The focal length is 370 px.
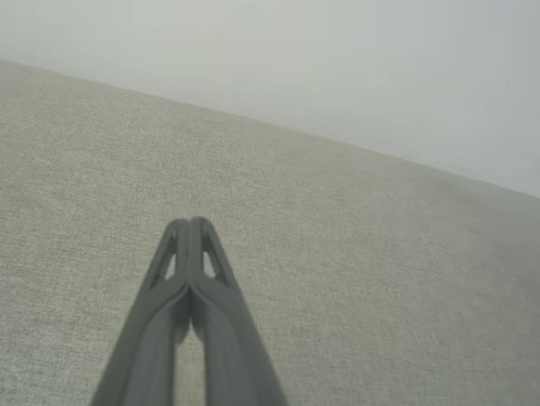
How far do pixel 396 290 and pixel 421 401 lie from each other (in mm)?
81

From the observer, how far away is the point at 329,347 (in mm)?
231

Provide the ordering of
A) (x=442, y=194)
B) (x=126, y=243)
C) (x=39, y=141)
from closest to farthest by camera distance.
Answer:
(x=126, y=243) → (x=39, y=141) → (x=442, y=194)

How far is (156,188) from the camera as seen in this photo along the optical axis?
281 mm

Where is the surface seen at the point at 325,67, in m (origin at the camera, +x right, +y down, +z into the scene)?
(0.088, -0.223, 0.627)

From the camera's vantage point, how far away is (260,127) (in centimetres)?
46.0

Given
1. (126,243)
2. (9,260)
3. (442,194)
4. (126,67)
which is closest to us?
(9,260)

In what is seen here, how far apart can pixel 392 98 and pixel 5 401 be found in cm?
68.2

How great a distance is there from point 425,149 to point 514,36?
22.0 centimetres

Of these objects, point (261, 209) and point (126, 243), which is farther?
point (261, 209)

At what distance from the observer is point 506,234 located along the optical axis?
0.433 meters

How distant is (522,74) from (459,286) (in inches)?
21.12

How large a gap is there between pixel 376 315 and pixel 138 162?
21.4 centimetres

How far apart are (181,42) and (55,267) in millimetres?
467

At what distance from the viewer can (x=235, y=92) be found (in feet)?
2.062

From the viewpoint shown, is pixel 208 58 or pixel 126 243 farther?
pixel 208 58

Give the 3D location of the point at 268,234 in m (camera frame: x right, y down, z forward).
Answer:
(-0.002, 0.023, 0.285)

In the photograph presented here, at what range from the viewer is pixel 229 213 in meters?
0.288

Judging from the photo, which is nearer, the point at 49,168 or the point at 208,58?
the point at 49,168

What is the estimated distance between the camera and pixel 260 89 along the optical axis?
0.632 meters

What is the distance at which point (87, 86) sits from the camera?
0.387 meters

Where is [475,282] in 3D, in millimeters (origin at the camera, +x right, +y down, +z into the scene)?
(169, 66, 338)

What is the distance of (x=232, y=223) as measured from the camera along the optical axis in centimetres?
28.1
